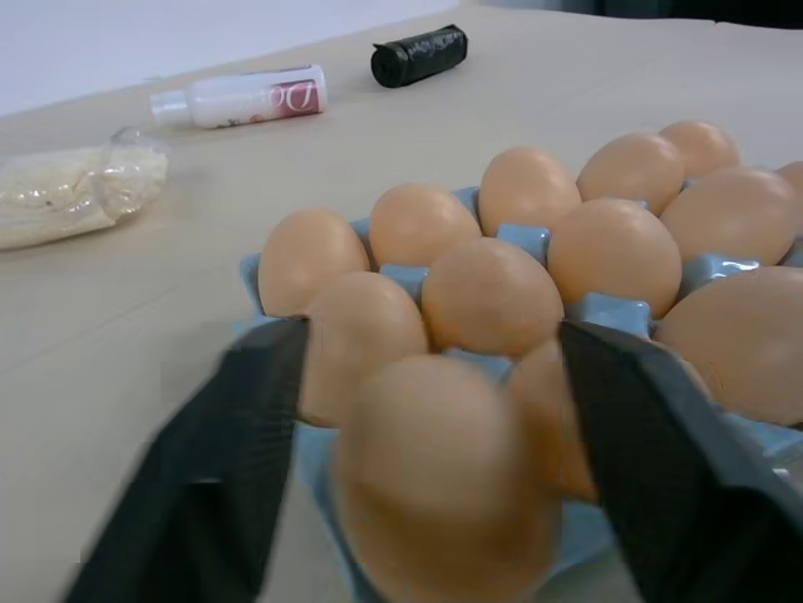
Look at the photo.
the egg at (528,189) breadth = 3.6 centimeters
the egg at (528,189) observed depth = 18.2 centimeters
